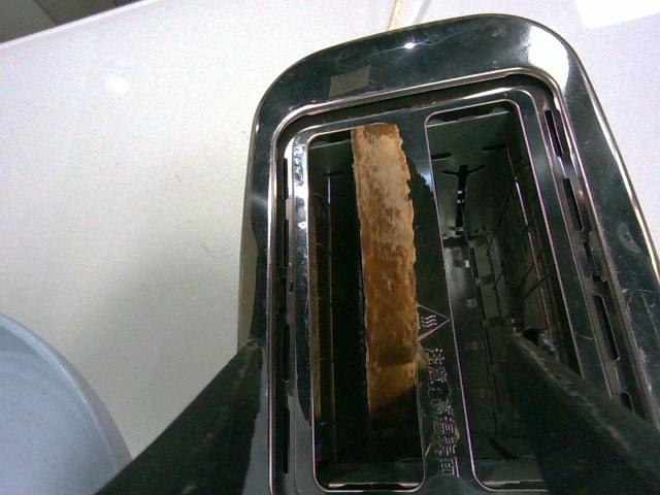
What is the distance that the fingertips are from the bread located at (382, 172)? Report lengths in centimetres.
6
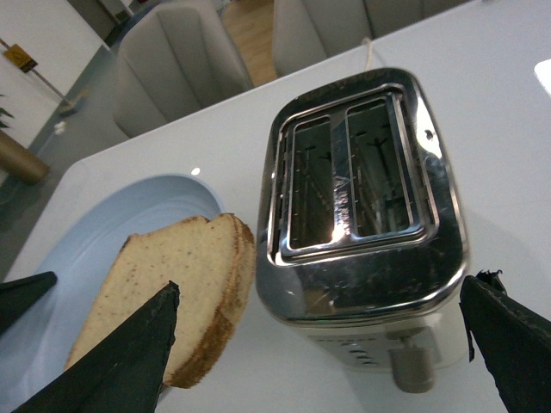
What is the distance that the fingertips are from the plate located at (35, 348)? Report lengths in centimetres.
26
